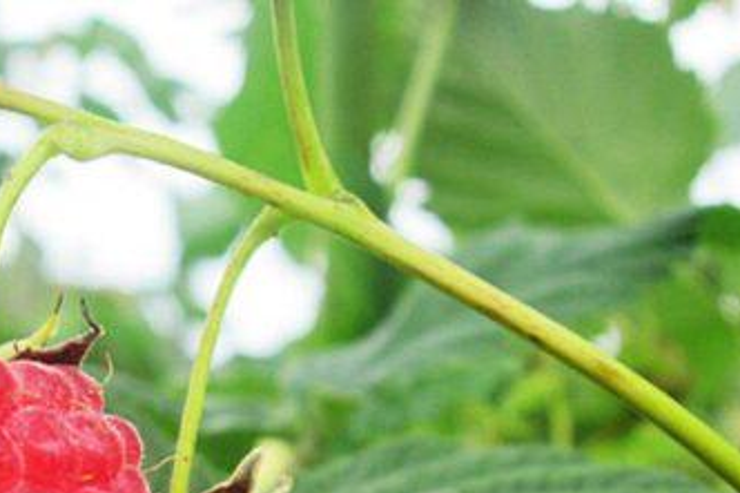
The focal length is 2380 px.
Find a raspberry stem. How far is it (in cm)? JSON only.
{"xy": [208, 351], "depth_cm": 13.2}
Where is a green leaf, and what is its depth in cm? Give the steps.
Position in the image: (518, 271)
Opposite edges: (286, 387), (696, 221)
Size in the image = √((696 − 286)² + (387 − 221)²) = 442 px
True size ≈ 3.6 cm
Depth = focal length × true size ÷ size in the image = 2380 × 3.6 ÷ 442 = 19.4 cm
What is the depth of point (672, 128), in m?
0.227
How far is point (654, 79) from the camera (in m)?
0.226
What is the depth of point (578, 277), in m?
0.188
